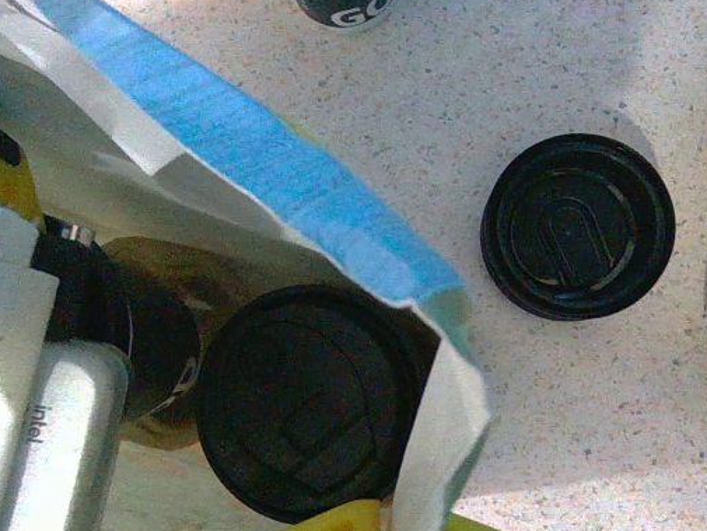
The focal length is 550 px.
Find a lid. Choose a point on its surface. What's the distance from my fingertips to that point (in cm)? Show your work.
Where the fingertips would meet: at (386, 527), depth ≈ 9.3 cm
Lid: at (580, 216), depth ≈ 27.9 cm
Forward = object depth - fingertip depth = 27.9 - 9.3 = 18.6 cm
Right of the fingertips ≈ 10.2 cm
Down from the fingertips ≈ -8.9 cm
Straight-line distance = √(forward² + right² + down²) = √(18.6² + 10.2² + (-8.9)²) = 23.0 cm
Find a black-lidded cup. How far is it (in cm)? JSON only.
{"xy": [343, 6], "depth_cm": 28.9}
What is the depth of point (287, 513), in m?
0.194
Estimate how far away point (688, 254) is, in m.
0.295
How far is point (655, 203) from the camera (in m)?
0.261
